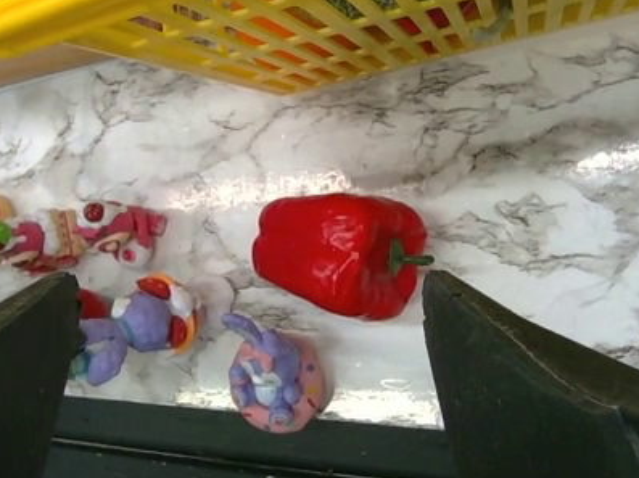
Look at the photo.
[INFO] width of the red bell pepper located at (345, 251) in scene: 6.2 centimeters.
[INFO] the red bell pepper located at (345, 251) tip-to-tip length: 9.1 centimeters.
[INFO] distance from camera to the red bell pepper located at (345, 251): 32.2 centimeters.
